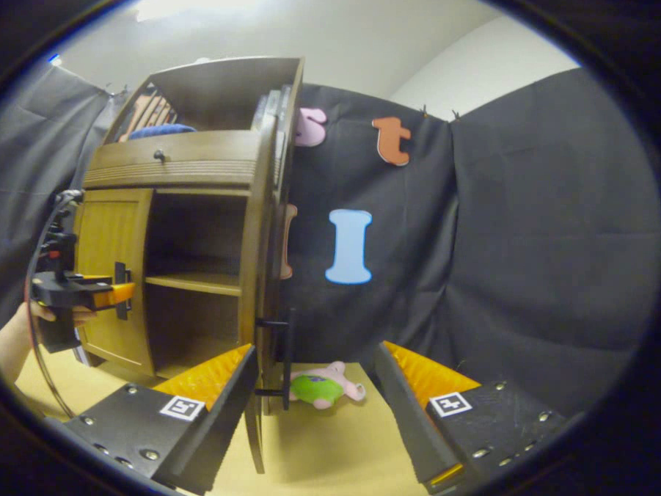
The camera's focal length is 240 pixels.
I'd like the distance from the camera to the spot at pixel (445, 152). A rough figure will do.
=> Approx. 0.71 metres.
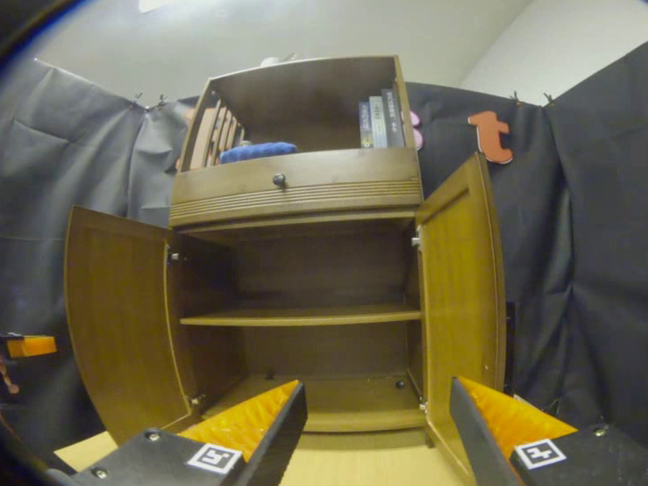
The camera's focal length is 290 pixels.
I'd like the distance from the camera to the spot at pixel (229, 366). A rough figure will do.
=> Approx. 0.55 metres.
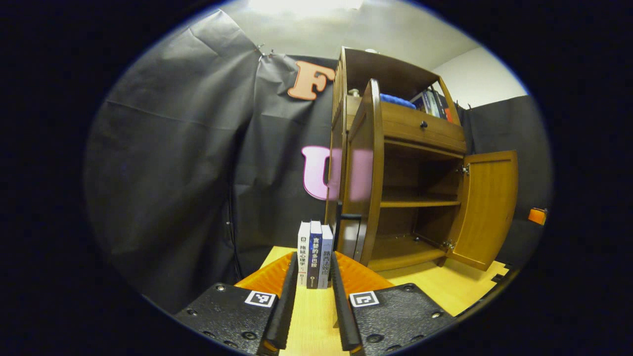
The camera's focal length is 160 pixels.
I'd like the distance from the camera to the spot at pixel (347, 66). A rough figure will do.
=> Approx. 0.59 metres.
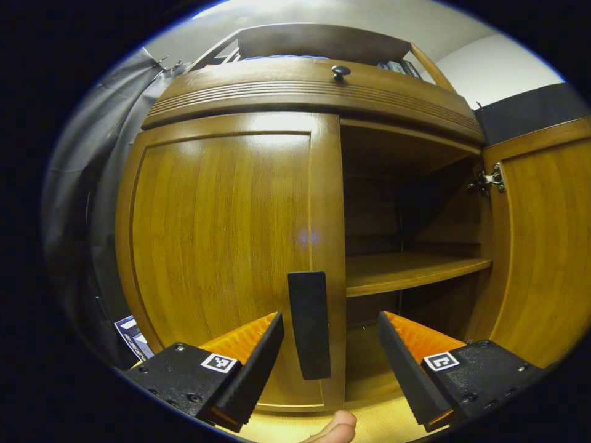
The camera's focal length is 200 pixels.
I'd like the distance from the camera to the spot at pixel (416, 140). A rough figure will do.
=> Approx. 0.21 metres.
